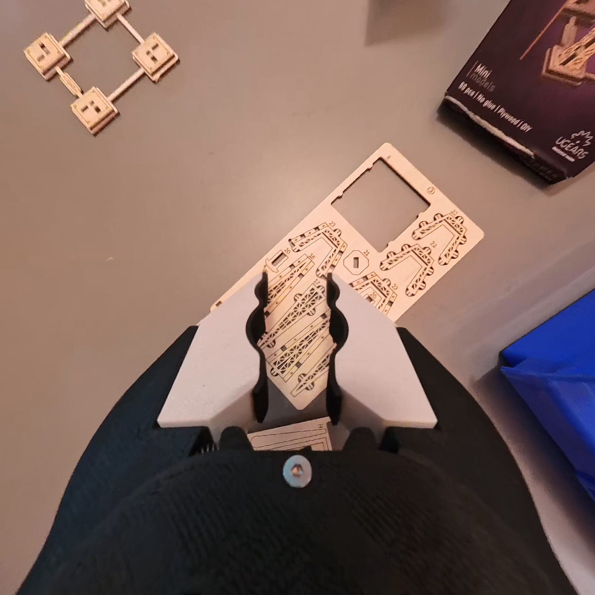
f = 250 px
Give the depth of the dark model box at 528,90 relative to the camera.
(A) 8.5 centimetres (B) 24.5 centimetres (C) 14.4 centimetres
C
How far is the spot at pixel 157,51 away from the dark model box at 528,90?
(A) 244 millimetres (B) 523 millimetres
A
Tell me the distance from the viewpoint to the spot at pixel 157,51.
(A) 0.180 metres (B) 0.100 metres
A
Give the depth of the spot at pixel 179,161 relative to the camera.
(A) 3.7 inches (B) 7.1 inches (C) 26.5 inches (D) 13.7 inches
B
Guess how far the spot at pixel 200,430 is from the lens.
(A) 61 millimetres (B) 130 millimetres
A
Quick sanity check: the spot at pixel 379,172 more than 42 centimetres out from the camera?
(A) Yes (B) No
B
